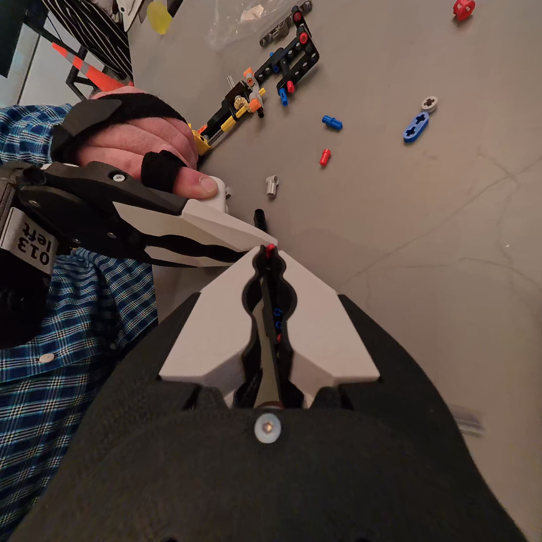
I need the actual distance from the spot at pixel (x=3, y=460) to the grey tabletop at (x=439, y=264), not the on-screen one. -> about 353 millimeters
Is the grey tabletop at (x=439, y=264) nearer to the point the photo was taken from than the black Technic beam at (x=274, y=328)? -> yes
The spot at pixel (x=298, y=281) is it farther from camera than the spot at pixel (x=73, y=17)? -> no
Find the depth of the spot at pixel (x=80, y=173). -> about 121 millimeters
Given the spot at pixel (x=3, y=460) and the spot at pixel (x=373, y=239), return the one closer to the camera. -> the spot at pixel (x=373, y=239)
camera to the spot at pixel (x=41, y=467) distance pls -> about 211 millimeters
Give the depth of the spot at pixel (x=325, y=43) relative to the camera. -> about 183 millimeters
